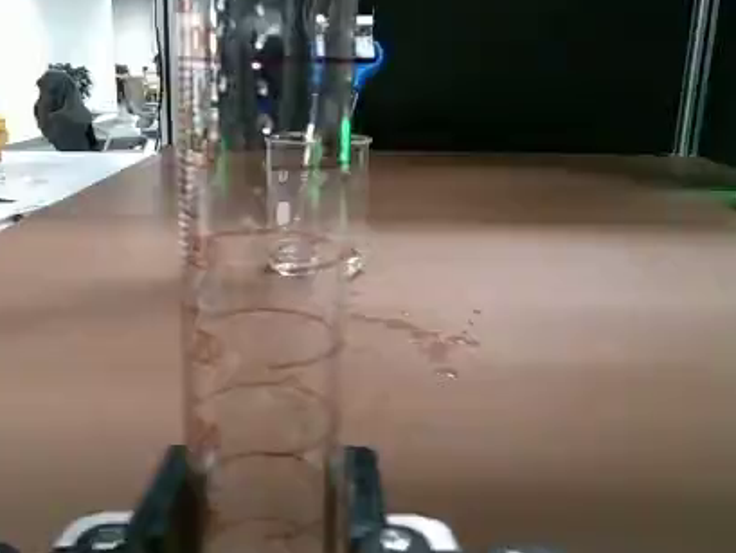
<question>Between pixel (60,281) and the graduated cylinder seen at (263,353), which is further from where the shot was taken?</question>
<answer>Pixel (60,281)</answer>
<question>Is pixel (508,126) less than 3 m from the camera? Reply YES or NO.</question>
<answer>YES</answer>
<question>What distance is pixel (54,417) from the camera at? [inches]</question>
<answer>14.1 in</answer>
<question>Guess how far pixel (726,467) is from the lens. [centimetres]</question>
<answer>34.8 cm</answer>
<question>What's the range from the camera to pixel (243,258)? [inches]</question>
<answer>4.8 in</answer>
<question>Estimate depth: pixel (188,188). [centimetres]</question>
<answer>12.2 cm</answer>
